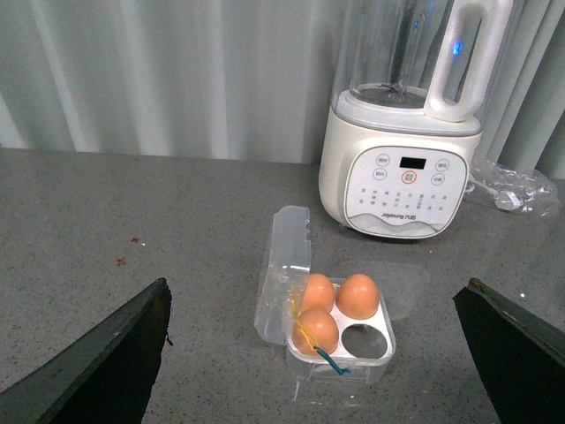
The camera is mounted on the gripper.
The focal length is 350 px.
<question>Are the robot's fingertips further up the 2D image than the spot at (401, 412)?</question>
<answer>yes</answer>
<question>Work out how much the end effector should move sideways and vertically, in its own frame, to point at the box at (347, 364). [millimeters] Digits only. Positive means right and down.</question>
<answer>[+45, +181]</answer>
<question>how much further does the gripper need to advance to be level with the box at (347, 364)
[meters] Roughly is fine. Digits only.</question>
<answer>0.11</answer>
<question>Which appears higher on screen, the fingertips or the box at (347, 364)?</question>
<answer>the fingertips</answer>
